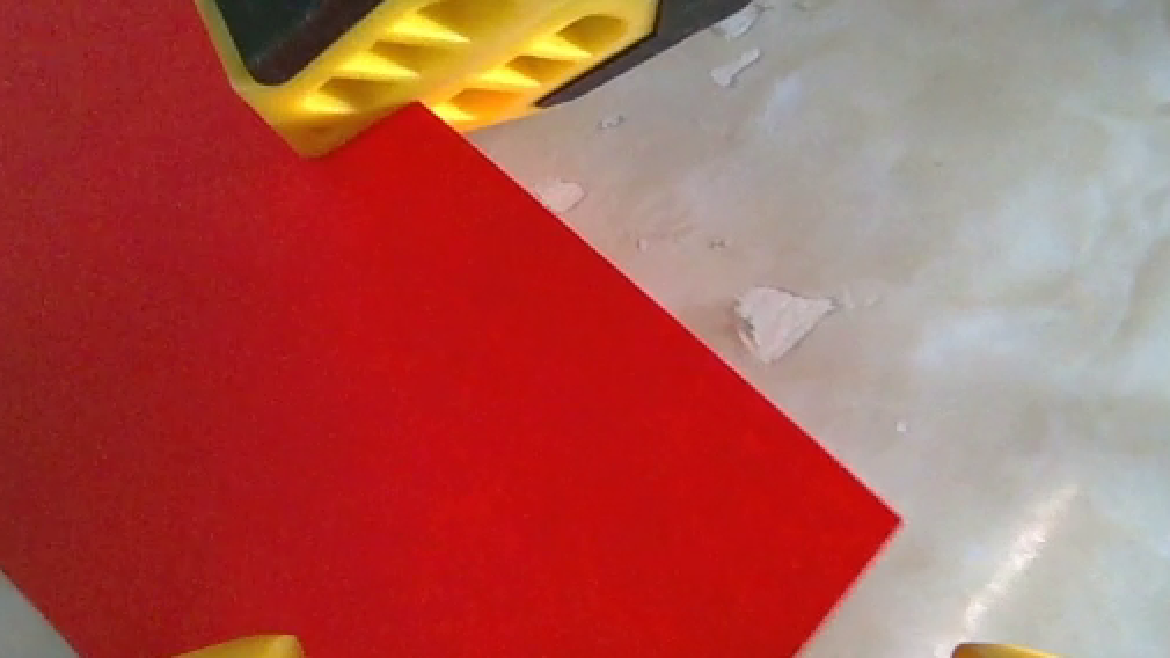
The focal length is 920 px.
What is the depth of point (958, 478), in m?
0.151
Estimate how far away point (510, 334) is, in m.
0.124
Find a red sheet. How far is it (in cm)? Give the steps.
Position in the image: (478, 427)
Edge pixels: (54, 621), (476, 153)
Size in pixels = √((476 - 54)² + (621 - 153)²) = 630 px
Real size ≈ 8.8 cm
Depth = focal length × real size / size in pixels = 920 × 8.8 / 630 = 12.9 cm
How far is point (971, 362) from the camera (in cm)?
15.6
